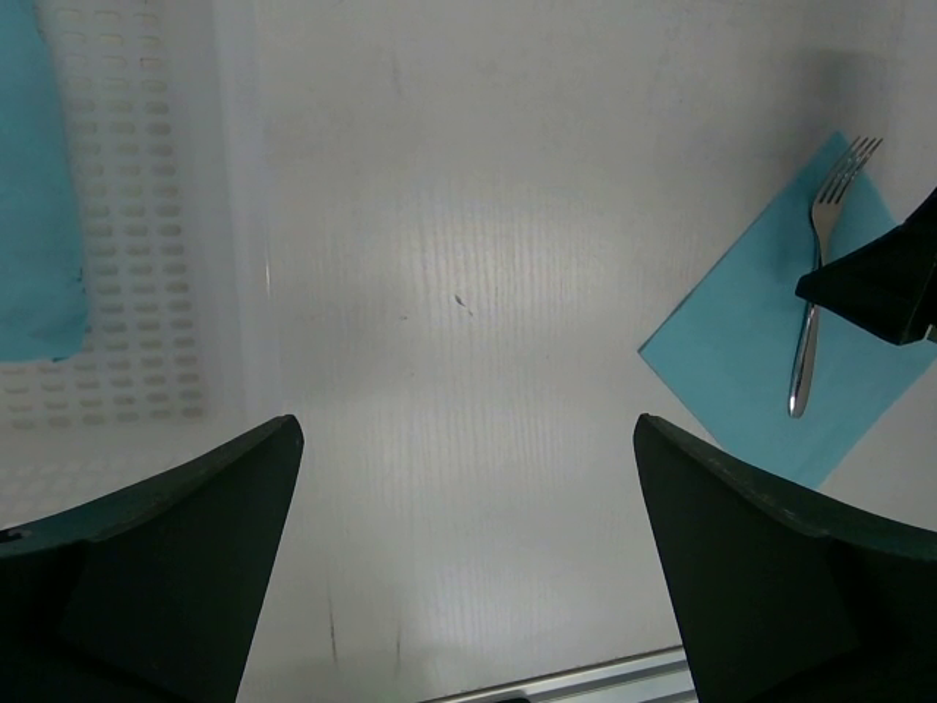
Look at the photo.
the white perforated basket at (147, 220) approach-axis distance ahead of gripper: 14.9cm
can see the turquoise sheet: Yep
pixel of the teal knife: No teal knife visible
